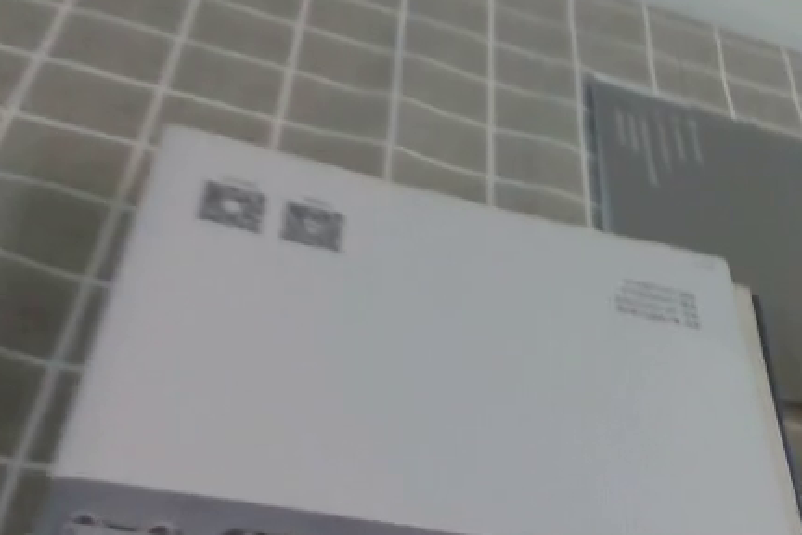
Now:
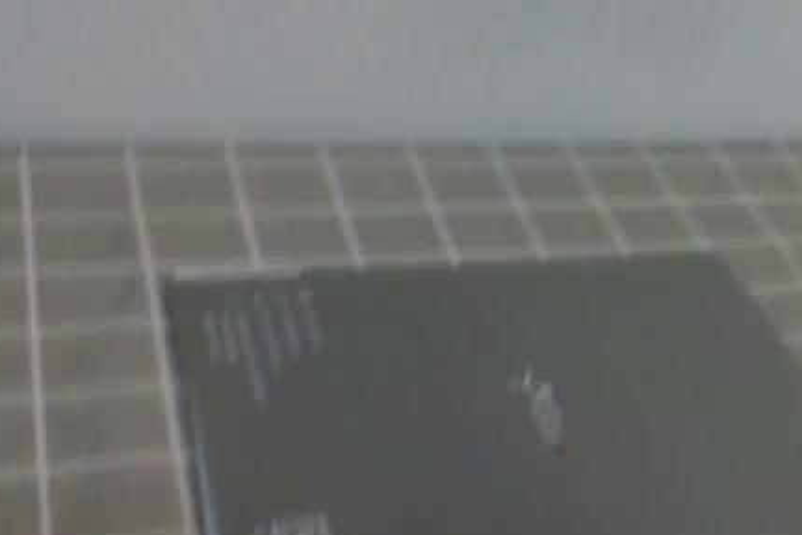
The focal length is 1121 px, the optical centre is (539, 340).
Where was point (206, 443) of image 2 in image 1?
[612, 199]
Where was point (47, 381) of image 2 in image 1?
[500, 118]
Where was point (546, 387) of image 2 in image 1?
out of view
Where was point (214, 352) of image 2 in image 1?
[621, 140]
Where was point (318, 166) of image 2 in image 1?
[707, 38]
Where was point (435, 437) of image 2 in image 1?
[784, 257]
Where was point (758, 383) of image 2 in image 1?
out of view
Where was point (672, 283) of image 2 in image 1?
out of view
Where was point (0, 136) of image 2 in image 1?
out of view
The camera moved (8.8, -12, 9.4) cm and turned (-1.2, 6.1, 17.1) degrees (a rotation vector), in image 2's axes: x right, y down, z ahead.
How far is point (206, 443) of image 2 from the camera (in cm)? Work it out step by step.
Match in image 1: (612, 199)
Lens distortion: small
With the camera's turn undone = (612, 199) rotated by (1.2, -6.1, -17.1) degrees = (446, 178)
Disparity in y = 178 - 443 = -265 px
Pixels from centre = 178 - 340 = -162 px
Depth = (focal length · move down - pixels from centre · move ahead) / disparity = (1121 · (-12) - (-162) · 9.4) / (-265) = (-13452 - (-1522.8)) / (-265) = -11929.2 / (-265) = 45.0 cm
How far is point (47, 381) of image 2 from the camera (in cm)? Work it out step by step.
Match in image 1: (500, 118)
Lens distortion: small
With the camera's turn undone = (500, 118) rotated by (1.2, -6.1, -17.1) degrees = (312, 130)
Disparity in x = 312 - 47 = 265 px
Pixels from centre = 312 - 539 = -227 px
Depth = (focal length · move right - pixels from centre · move ahead) / disparity = (1121 · 8.8 - (-227) · 9.4) / 265 = (9864.8 - (-2133.8)) / 265 = 11998.6 / 265 = 45.3 cm
